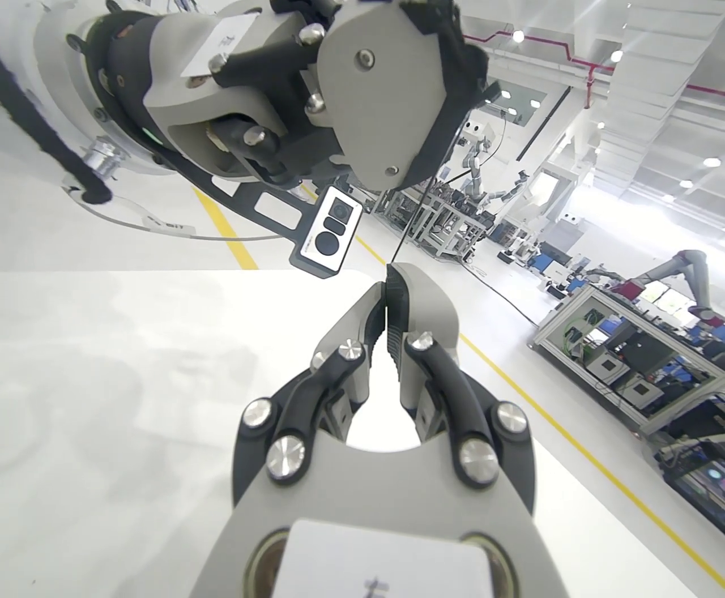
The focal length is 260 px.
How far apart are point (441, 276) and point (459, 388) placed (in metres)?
3.408

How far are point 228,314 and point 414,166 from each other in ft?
1.107

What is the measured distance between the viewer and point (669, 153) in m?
5.012

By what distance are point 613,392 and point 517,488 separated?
3.420m

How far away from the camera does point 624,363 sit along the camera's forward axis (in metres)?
2.461

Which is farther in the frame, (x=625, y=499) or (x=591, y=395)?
(x=591, y=395)

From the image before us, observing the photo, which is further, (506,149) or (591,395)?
(506,149)

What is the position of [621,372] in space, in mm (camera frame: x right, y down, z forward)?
(2301, 900, 2459)

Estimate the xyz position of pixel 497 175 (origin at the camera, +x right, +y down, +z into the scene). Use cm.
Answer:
(263.4, -244.0, 588.2)

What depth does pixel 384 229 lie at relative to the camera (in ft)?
12.856

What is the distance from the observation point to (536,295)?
516.8 cm

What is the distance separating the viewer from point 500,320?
3160mm

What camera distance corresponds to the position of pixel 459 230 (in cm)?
408.1

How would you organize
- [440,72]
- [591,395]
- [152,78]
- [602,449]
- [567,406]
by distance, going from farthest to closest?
[591,395] > [567,406] > [602,449] > [152,78] > [440,72]

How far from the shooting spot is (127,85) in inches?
4.19

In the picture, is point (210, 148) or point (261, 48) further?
point (210, 148)

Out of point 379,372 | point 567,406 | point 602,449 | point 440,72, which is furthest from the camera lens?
point 567,406

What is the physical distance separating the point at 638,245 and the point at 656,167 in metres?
1.650

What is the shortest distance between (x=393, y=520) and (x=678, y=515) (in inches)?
115.64

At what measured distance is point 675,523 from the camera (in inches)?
61.18

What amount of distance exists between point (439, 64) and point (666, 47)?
17.996ft

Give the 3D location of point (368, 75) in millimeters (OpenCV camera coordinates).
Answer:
(-5, -60, 73)

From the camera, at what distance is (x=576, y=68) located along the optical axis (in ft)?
15.997
